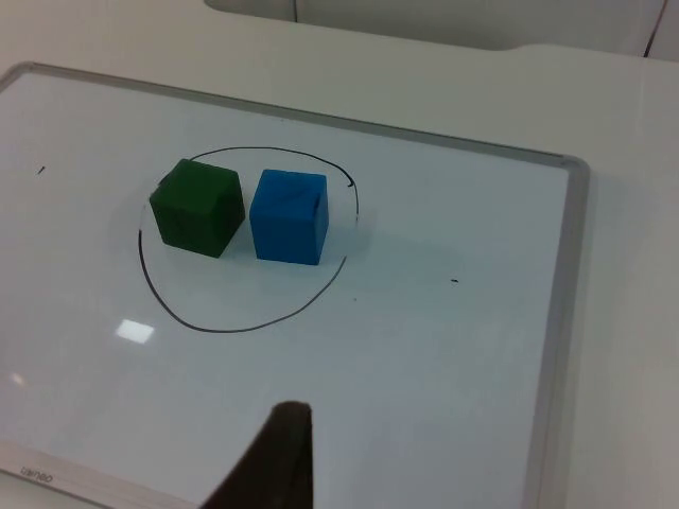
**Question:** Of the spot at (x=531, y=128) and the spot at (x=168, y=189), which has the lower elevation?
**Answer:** The spot at (x=531, y=128)

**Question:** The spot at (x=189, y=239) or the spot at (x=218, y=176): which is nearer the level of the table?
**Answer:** The spot at (x=189, y=239)

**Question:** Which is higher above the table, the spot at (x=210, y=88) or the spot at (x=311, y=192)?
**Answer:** The spot at (x=311, y=192)

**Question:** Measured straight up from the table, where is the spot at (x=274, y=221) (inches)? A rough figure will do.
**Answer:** 2 inches

